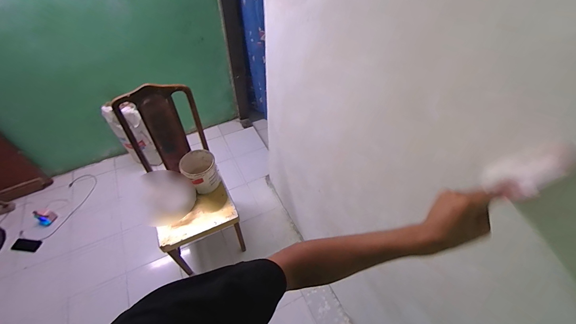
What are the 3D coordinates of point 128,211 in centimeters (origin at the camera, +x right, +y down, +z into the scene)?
(-115.2, 35.6, 184.8)

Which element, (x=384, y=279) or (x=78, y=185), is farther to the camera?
(x=78, y=185)

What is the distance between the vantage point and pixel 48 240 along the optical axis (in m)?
1.775

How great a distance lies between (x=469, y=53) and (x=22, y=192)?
2921 mm

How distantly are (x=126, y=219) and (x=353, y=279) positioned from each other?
5.227 ft

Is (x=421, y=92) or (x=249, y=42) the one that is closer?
(x=421, y=92)

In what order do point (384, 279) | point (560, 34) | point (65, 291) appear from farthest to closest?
point (65, 291) > point (384, 279) > point (560, 34)

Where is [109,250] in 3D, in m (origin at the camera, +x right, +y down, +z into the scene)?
(-1.257, 0.626, 1.800)

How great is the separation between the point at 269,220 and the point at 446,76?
59.61 inches

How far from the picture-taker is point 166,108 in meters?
1.262

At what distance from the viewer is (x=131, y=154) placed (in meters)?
2.141

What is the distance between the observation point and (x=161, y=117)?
1272 millimetres

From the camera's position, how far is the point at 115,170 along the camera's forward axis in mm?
2047

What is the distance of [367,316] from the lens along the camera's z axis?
1.325 metres

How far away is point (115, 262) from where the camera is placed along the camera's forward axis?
1.799 meters

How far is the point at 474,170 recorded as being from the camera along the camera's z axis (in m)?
0.456

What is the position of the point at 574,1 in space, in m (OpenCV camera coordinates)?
(0.371, -0.208, 0.331)

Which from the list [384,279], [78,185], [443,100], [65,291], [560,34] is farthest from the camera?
[78,185]

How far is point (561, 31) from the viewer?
34.5 cm

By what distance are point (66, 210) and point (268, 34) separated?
1.967 m

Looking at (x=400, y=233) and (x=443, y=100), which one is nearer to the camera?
(x=400, y=233)

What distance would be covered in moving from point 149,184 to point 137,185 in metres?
0.100

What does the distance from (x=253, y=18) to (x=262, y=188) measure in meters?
1.216
